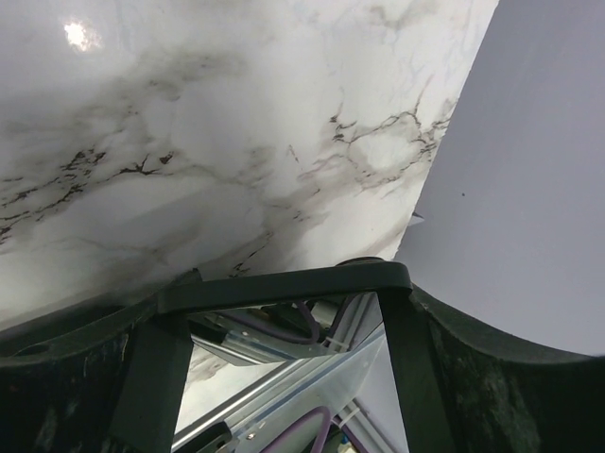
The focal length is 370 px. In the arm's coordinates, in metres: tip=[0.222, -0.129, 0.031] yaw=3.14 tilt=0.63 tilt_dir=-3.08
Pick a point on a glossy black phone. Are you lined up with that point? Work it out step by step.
Glossy black phone: pixel (284, 286)
Going straight down, the gripper lands at: (257, 240)
Error right in the picture: about -0.013 m (as if seen from straight overhead; perspective puts the point's pixel right of the landing spot)
Error up in the picture: about 0.028 m (as if seen from straight overhead; perspective puts the point's pixel below the landing spot)
Picture right, in the arm's axes = (cos(yaw), sin(yaw)) = (cos(3.14), sin(3.14)) = (-1.000, 0.002)
Picture up, in the arm's axes = (-sin(yaw), cos(yaw)) = (-0.002, -1.000)
Move = error right * picture right + error up * picture up = -0.013 * (-1.000, 0.002) + 0.028 * (-0.002, -1.000) = (0.013, -0.028) m
New position = tip + move = (0.222, -0.129) + (0.013, -0.028) = (0.235, -0.157) m
Length of the move = sqrt(0.013^2 + (-0.028)^2) = 0.031 m
Lined up (within 0.02 m)? 0.031 >= 0.02, so no
